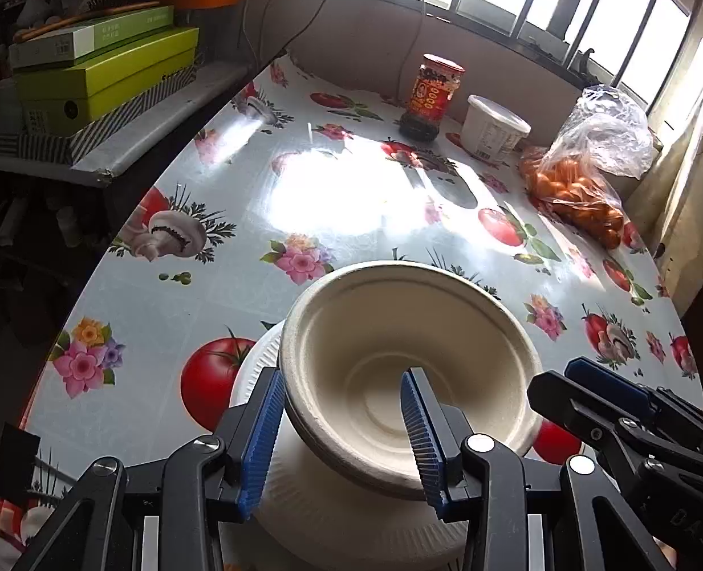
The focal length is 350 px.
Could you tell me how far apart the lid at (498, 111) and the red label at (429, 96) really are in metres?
0.133m.
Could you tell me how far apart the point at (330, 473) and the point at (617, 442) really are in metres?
0.134m.
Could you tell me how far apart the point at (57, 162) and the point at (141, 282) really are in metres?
0.244m.
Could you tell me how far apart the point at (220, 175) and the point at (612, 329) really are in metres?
0.481m.
